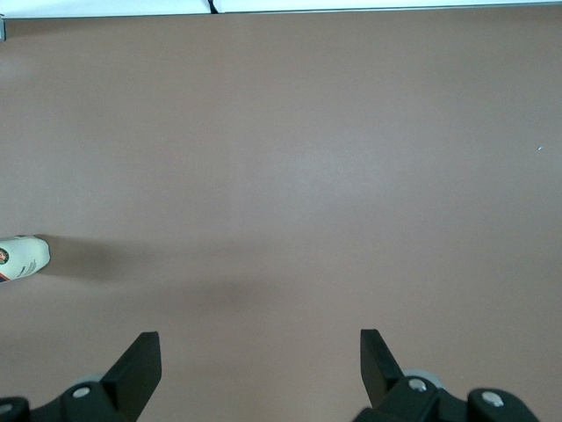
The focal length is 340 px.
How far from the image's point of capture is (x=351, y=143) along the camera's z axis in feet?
2.077

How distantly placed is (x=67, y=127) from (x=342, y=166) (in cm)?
51.9

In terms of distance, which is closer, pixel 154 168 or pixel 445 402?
pixel 445 402

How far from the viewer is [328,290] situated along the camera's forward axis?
0.644 metres

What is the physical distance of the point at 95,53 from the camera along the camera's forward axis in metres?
0.623

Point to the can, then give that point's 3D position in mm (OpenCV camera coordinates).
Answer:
(24, 257), at (-436, 75, 567)

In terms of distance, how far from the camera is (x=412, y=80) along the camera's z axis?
0.629 metres

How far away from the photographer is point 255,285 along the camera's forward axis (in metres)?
0.643

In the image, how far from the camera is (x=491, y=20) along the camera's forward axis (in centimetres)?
62.5

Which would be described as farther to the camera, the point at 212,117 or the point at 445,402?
the point at 212,117

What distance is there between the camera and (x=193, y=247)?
0.639 meters

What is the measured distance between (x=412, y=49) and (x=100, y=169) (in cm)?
62.2

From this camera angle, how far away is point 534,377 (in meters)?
0.655

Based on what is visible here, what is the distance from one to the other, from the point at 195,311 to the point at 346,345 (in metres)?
0.296

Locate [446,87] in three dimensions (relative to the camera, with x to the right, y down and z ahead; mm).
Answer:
(305, -233, 630)

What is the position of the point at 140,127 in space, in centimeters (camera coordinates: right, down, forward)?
(-26.6, -15.7, 62.9)

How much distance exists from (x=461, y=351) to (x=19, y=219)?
87.9 cm
